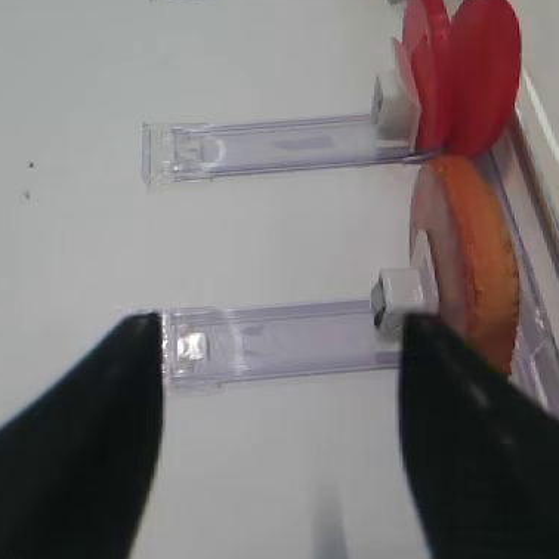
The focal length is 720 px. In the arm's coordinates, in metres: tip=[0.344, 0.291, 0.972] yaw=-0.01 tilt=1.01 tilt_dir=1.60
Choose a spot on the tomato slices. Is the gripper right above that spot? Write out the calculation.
Tomato slices: pixel (466, 76)
Where the gripper would land: (310, 553)
Gap right in the picture: about 0.083 m
Gap up in the picture: about 0.194 m
Picture right, in the arm's axes = (cos(yaw), sin(yaw)) = (cos(-0.01), sin(-0.01)) = (1.000, -0.010)
Picture up, in the arm's axes = (-sin(yaw), cos(yaw)) = (0.010, 1.000)
Move = gap right * picture right + gap up * picture up = 0.083 * (1.000, -0.010) + 0.194 * (0.010, 1.000) = (0.085, 0.193) m
Target = tip + move = (0.344, 0.291) + (0.085, 0.193) = (0.429, 0.484) m
Length of the move = sqrt(0.085^2 + 0.193^2) = 0.211 m
Lined up (within 0.02 m)? 0.211 >= 0.02, so no
